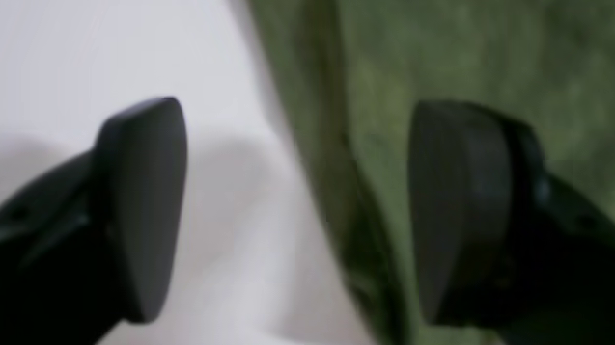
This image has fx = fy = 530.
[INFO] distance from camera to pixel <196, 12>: 156 mm
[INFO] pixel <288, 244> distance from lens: 156 mm
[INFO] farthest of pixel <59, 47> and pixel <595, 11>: Pixel <59, 47>
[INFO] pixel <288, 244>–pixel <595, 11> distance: 105 mm
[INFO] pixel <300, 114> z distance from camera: 152 mm
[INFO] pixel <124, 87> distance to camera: 161 mm
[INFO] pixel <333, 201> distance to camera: 151 mm
